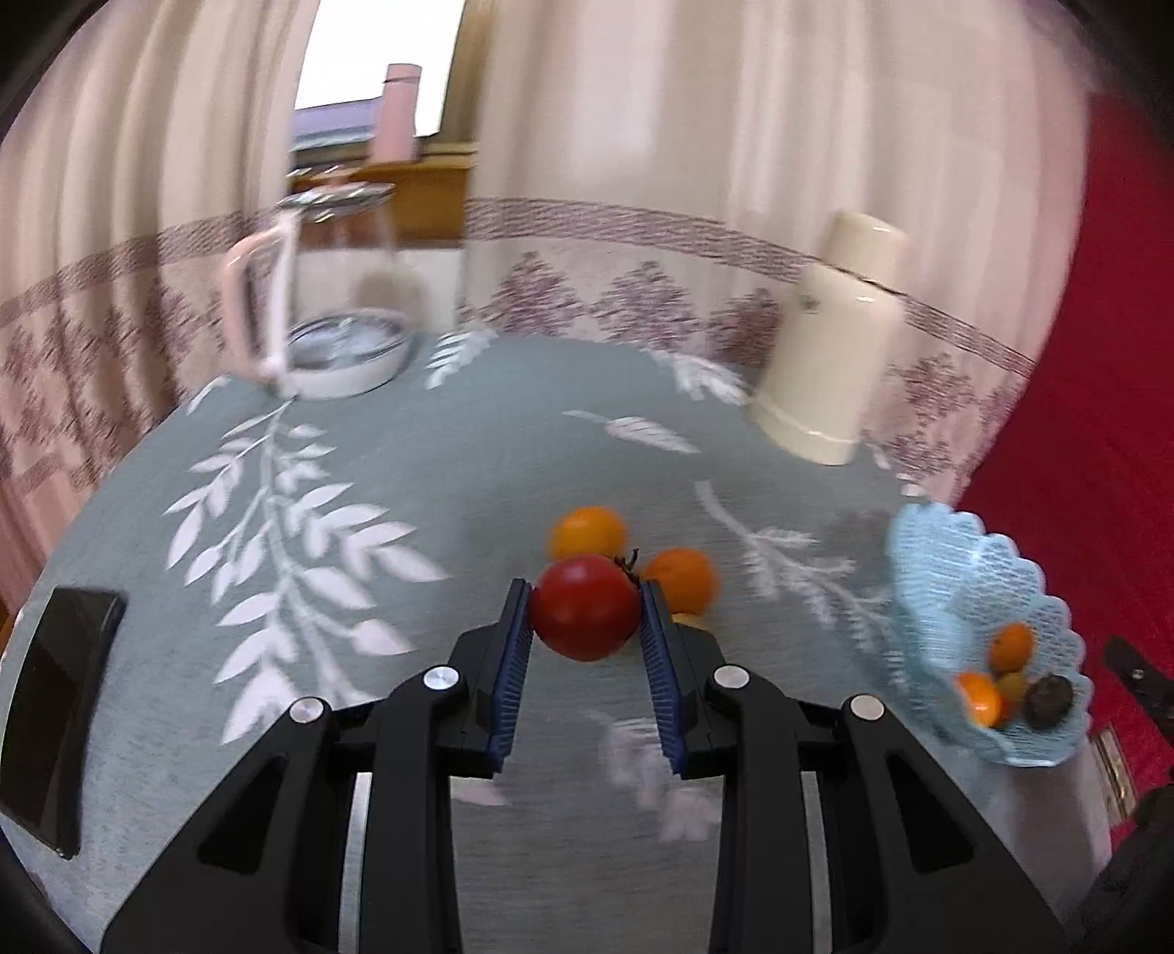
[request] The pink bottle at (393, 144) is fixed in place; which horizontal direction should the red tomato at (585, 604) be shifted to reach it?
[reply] left
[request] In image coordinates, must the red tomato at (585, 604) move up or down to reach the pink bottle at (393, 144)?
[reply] up
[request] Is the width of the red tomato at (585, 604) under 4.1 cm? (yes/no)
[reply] Yes
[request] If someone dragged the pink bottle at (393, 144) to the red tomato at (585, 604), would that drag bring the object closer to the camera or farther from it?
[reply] closer
